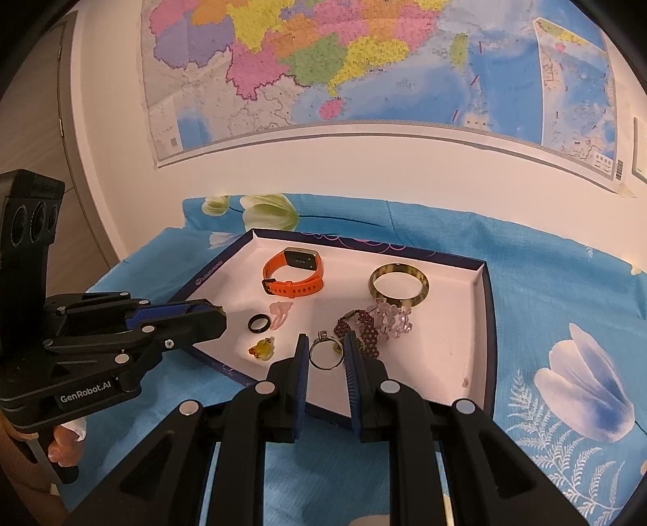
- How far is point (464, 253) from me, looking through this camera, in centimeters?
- Its depth is about 28.7 centimeters.
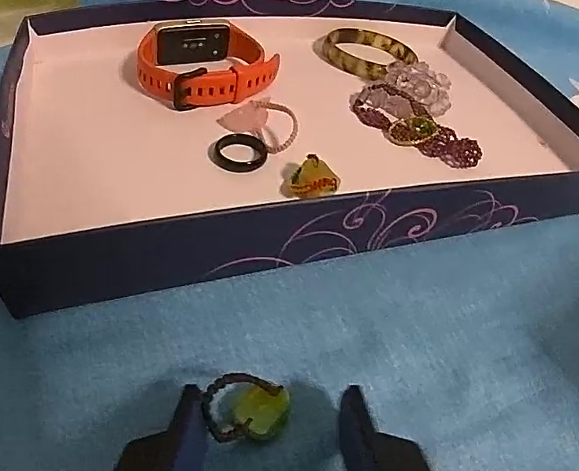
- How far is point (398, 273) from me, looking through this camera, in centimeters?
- Its depth is about 17.2 centimeters.
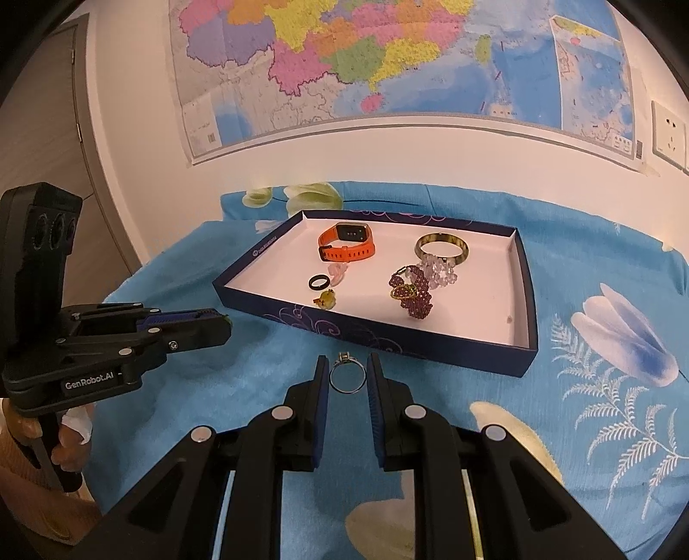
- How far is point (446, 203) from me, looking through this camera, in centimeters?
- Its depth is about 34.2 centimeters.
